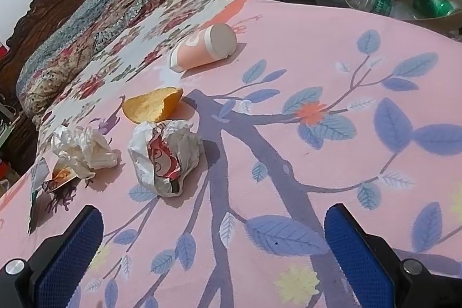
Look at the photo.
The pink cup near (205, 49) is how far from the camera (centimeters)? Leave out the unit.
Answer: 36.4
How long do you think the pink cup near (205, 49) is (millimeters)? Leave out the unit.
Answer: 105
